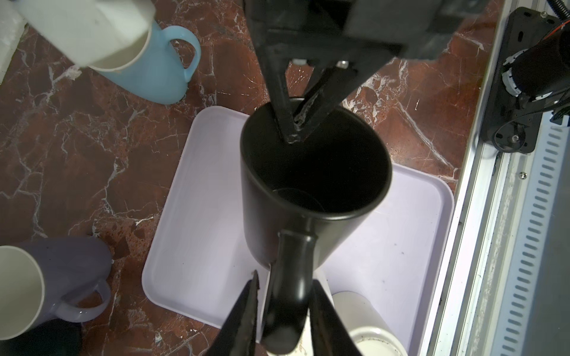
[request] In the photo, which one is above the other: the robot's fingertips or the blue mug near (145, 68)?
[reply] The blue mug near (145, 68).
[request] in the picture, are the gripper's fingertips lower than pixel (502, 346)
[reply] No.
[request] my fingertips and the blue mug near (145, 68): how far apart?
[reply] Approx. 24.8 cm.
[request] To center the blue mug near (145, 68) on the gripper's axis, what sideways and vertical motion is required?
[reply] 14.8 cm left; 8.9 cm up.
